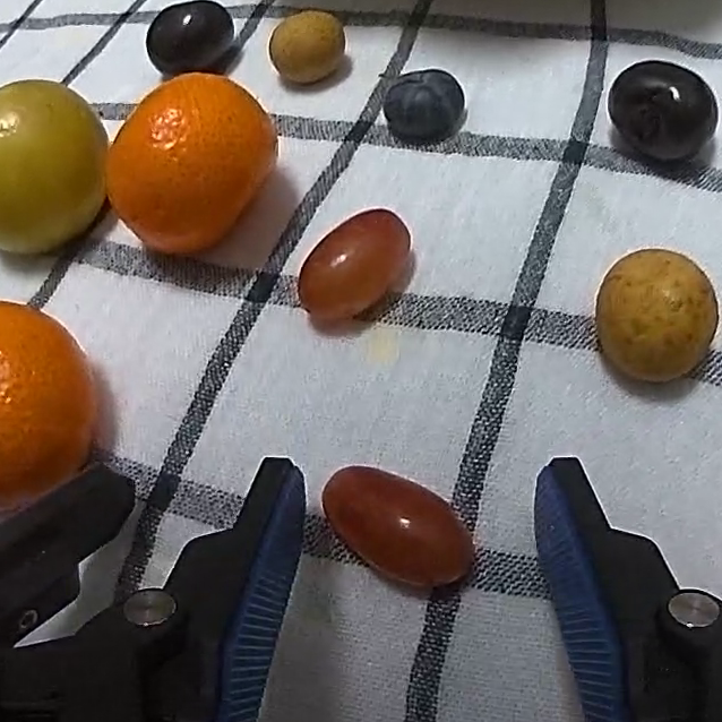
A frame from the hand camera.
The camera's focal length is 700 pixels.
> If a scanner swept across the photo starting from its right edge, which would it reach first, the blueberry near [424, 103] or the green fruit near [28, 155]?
The blueberry.
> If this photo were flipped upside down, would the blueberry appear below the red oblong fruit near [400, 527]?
Yes.
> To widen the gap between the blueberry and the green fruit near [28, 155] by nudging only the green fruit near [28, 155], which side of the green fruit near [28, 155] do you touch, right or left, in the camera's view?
Right.
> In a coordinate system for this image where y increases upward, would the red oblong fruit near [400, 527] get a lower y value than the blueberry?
Yes.
